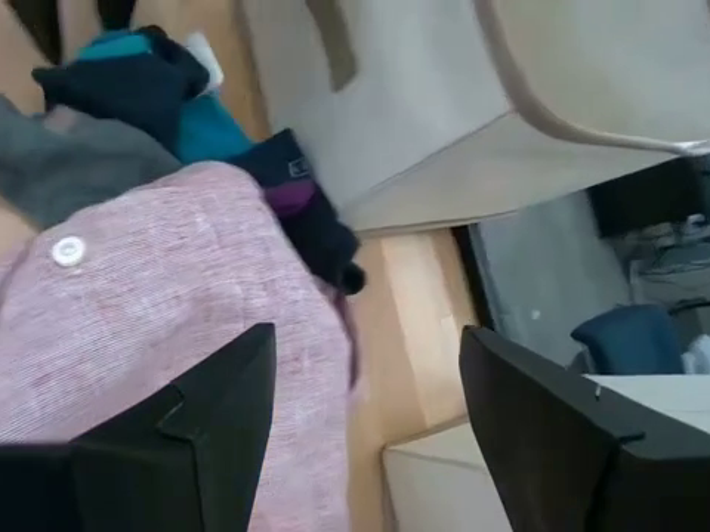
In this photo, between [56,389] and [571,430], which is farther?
[56,389]

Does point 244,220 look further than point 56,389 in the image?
Yes

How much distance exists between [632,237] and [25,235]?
2.917m

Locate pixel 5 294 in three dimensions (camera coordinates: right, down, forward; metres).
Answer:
(-0.129, 0.011, 0.168)

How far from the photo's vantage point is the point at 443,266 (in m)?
0.452

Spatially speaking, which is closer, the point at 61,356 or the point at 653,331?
the point at 61,356

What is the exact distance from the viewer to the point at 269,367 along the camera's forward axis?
9.3cm

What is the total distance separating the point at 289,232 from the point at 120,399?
158mm

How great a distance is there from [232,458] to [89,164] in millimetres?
236

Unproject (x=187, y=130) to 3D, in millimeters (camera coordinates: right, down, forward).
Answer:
(-106, -85, 295)

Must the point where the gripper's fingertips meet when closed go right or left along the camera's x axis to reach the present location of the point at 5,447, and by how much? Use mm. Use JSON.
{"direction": "left", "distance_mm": 31}

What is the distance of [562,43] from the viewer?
44.0cm

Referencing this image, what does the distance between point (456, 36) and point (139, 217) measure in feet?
0.522

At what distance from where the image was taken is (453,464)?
30.2cm

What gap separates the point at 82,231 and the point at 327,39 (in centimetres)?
18.7

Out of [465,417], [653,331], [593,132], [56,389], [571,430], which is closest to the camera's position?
[571,430]

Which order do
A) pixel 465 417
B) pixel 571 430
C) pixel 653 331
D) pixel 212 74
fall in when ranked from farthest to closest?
pixel 653 331, pixel 465 417, pixel 212 74, pixel 571 430

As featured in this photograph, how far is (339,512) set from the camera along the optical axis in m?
0.262

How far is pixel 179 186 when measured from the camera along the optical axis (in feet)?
0.716

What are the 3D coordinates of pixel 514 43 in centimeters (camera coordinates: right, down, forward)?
(6.3, -8.8, 19.2)

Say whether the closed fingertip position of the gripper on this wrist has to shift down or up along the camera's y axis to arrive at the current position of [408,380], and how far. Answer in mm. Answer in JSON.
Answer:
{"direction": "down", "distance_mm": 75}

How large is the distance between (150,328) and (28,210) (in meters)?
0.127

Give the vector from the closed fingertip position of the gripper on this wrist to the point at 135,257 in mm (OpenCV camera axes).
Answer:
(-94, -22, 80)

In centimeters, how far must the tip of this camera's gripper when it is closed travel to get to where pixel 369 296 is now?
27.8

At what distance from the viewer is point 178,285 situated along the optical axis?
192 mm

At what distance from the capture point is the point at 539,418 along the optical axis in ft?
0.252

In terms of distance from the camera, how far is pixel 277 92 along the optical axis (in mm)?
343
